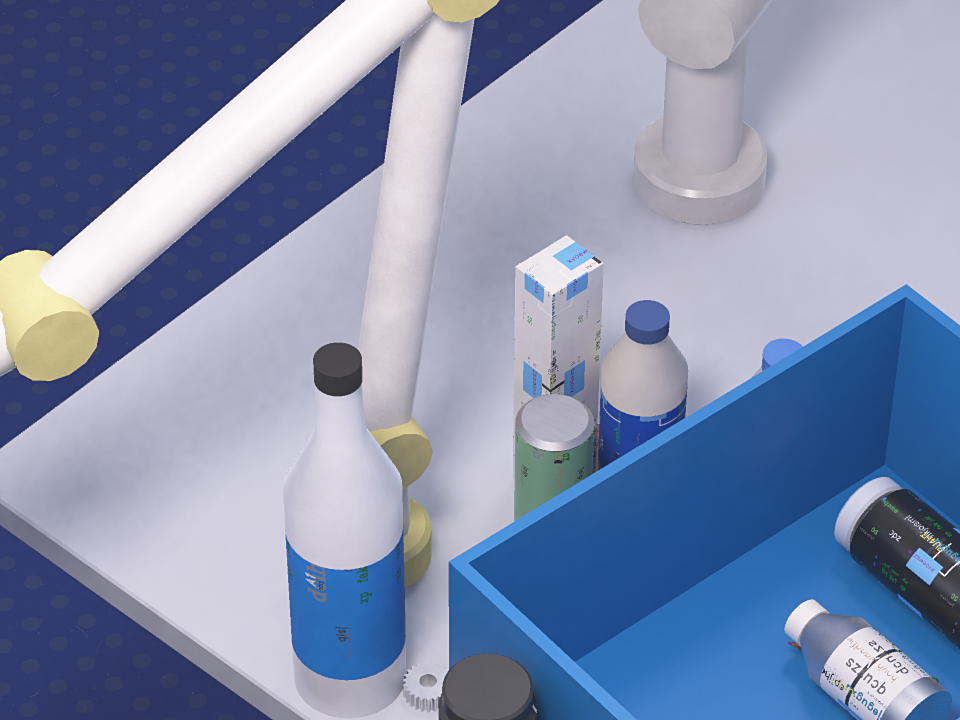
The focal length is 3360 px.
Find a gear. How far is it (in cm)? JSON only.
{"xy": [419, 682], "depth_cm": 224.3}
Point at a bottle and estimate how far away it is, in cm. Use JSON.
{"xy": [345, 552], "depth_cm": 212.0}
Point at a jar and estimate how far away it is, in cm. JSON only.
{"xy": [906, 550], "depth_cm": 226.6}
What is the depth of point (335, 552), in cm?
212.0
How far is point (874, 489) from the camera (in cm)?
229.9
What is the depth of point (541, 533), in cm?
214.6
